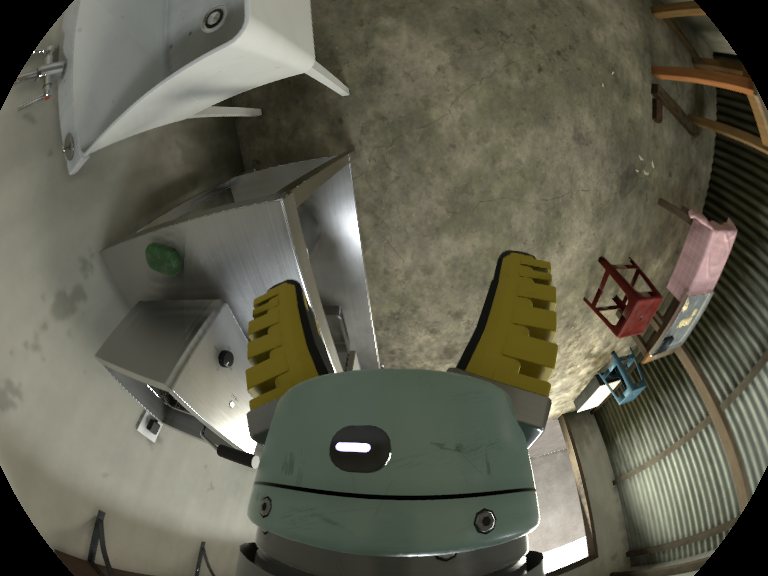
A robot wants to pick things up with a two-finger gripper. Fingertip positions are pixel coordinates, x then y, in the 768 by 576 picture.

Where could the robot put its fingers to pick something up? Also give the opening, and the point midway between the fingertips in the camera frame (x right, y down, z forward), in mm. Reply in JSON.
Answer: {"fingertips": [[152, 237], [184, 265]], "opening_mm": 90, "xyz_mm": [-385, -65, 336]}

